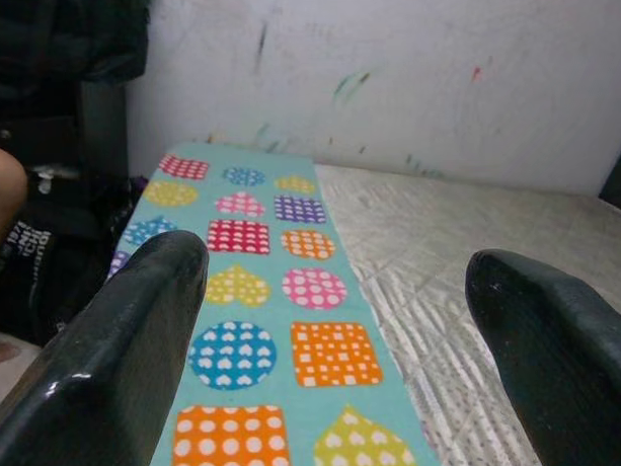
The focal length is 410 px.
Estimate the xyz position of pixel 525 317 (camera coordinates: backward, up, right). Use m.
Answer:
(-0.077, -0.016, 0.040)

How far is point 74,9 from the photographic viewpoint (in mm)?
832

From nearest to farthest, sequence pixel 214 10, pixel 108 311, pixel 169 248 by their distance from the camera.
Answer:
pixel 108 311 < pixel 169 248 < pixel 214 10

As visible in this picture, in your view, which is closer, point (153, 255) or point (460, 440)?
point (153, 255)

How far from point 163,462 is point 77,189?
78.8 cm

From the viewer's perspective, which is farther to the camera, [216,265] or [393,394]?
[216,265]

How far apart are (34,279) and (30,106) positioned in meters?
0.397

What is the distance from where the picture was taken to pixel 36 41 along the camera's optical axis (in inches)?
32.76

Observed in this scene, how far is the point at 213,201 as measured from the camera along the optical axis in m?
1.010

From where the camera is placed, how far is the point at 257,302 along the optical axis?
726 millimetres

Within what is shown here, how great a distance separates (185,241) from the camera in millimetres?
93

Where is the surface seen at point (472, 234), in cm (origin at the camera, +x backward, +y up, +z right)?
(-114.6, -0.5, 45.3)

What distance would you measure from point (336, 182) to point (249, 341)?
2.487 ft

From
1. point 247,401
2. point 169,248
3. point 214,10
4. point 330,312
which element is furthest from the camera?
point 214,10

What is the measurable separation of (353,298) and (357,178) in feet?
2.172

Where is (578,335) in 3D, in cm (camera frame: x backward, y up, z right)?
(-6.3, -1.6, 4.2)

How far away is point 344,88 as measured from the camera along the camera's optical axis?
4.439 ft

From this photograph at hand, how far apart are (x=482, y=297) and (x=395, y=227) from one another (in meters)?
1.017

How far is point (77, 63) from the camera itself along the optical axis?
2.825 ft

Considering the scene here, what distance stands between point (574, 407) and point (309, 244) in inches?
33.93

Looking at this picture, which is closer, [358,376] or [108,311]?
[108,311]

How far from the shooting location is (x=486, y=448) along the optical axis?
0.542 m

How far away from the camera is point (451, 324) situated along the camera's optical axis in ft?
2.506
